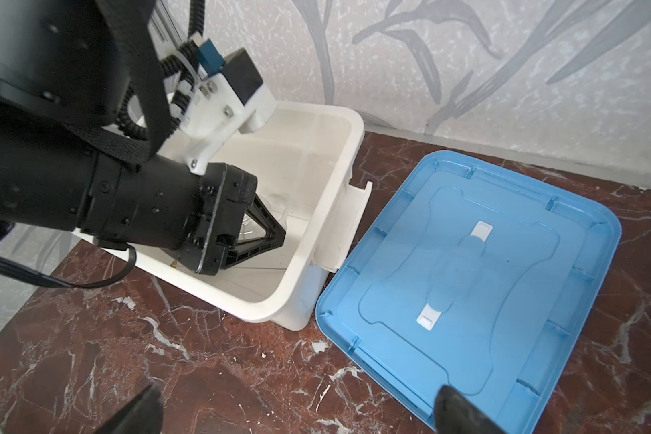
**Question:** sideways offset the white plastic box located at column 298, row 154 vs gripper
[cm] Round it. Use a full sentence.
**Answer:** I need to move sideways to line up with the white plastic box, and the move is 1cm to the right.

**Question:** What's the forward offset of the blue plastic lid from the fingertips along the tool axis, in cm? Round it. Use a full sentence.
**Answer:** The approach depth from the fingertips to the blue plastic lid is about 21cm.

**Question:** Which way is the blue plastic lid, left or right of the gripper jaws? Use a full sentence.
**Answer:** Relative to the gripper, the blue plastic lid is on the right.

**Question:** If the hand keeps moving straight where it points, how far until the fingertips are level with the white plastic box, in cm? Round it. Use a full sentence.
**Answer:** The along-axis distance from the fingertips to the white plastic box works out to 33cm.

**Question:** Homework: given the wrist camera view, must the robot's hand move up or down to point directly at the white plastic box? Use a full sentence.
**Answer:** In the wrist camera frame, the gripper points at the white plastic box by going up.

